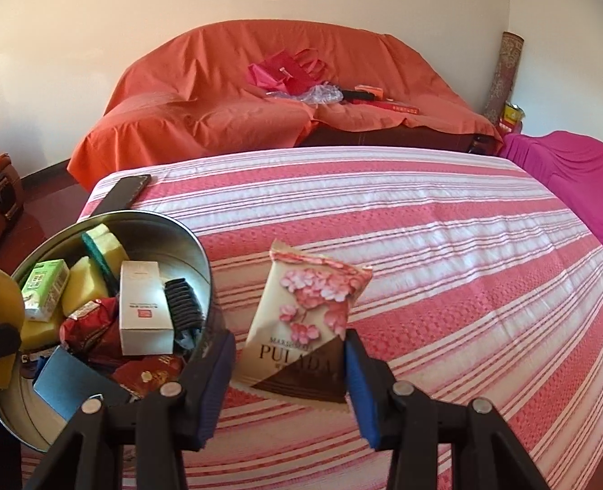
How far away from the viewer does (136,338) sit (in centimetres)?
16.7

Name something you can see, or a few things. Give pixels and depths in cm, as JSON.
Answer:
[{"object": "snack packet", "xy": [307, 319], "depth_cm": 11.1}]

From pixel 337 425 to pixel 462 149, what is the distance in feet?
5.303

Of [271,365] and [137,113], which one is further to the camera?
[137,113]

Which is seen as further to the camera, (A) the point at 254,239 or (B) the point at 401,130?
(B) the point at 401,130

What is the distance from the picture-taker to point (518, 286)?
315mm

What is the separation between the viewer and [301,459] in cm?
16.1

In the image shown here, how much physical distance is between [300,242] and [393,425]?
0.288 m

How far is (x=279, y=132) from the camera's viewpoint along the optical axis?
96.7 cm

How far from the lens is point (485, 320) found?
268 millimetres

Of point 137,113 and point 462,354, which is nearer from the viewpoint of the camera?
point 462,354

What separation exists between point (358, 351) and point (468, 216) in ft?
1.482

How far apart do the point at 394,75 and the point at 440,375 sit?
6.030 feet

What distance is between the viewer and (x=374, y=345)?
0.795 feet

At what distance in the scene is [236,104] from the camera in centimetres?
109.0

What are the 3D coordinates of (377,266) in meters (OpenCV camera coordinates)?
(0.091, 0.025, 0.322)

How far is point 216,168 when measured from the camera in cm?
49.0

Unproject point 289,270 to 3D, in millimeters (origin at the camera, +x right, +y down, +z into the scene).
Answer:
(-6, 12, 127)
